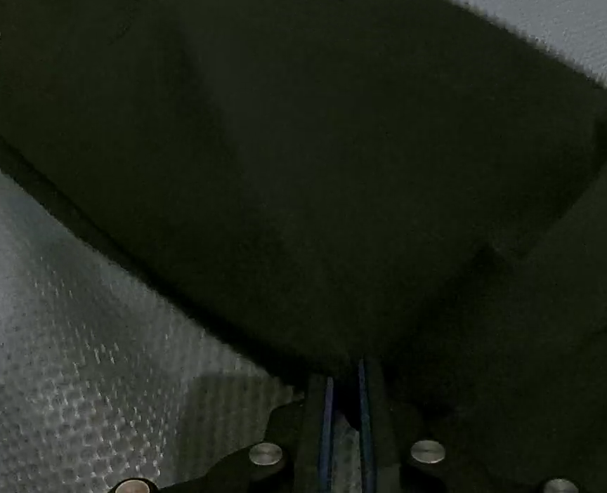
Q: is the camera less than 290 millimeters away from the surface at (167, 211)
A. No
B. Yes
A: B.
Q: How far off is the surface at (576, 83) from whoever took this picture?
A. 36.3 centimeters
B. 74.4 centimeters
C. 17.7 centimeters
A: C.
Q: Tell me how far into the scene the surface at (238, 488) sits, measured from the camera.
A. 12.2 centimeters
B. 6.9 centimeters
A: B.
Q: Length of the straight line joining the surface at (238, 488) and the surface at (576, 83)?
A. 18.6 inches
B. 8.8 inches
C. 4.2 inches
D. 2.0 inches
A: B.
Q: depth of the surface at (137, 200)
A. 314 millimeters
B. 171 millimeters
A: B.
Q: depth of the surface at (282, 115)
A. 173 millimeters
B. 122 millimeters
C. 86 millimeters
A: A.
